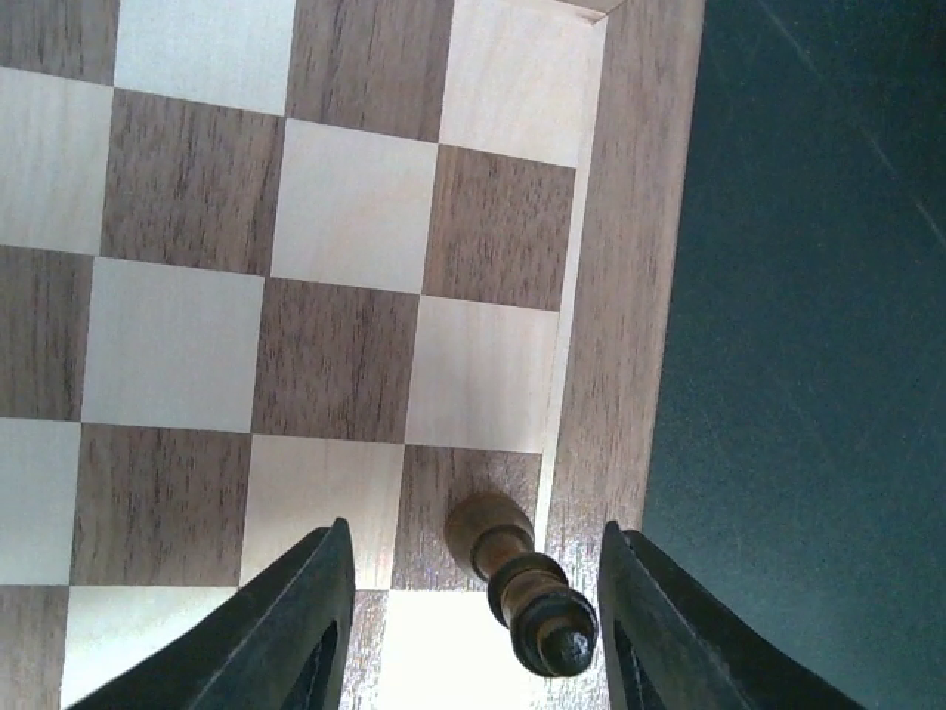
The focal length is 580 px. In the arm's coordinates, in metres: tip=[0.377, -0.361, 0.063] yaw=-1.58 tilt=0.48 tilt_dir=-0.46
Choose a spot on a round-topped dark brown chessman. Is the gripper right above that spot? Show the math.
Round-topped dark brown chessman: at (550, 620)
Where the gripper would land: (479, 559)
Error right in the picture ~ 0.005 m
Error up in the picture ~ -0.003 m
Picture right, in the arm's axes = (cos(yaw), sin(yaw)) = (cos(-1.58), sin(-1.58)) = (-0.009, -1.000)
Picture up, in the arm's axes = (-sin(yaw), cos(yaw)) = (1.000, -0.009)
Move = error right * picture right + error up * picture up = 0.005 * (-0.009, -1.000) + (-0.003) * (1.000, -0.009) = (-0.003, -0.005) m
New position = tip + move = (0.377, -0.361) + (-0.003, -0.005) = (0.374, -0.366) m
Length of the move = sqrt((-0.003)**2 + (-0.005)**2) = 0.006 m
Lined up (within 0.02 m)? 0.006 < 0.02, so yes
